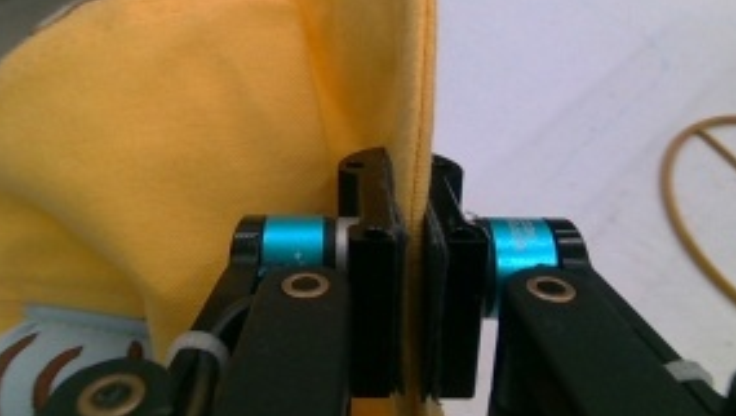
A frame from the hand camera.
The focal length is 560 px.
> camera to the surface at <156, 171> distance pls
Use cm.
Looks like 13.7 cm.
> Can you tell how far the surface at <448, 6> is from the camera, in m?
Somewhere near 0.409 m.
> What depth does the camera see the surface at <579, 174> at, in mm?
Its depth is about 338 mm.
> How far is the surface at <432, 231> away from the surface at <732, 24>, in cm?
Looks like 46.7 cm.
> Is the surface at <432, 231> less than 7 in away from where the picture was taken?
yep
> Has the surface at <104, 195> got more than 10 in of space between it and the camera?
nope
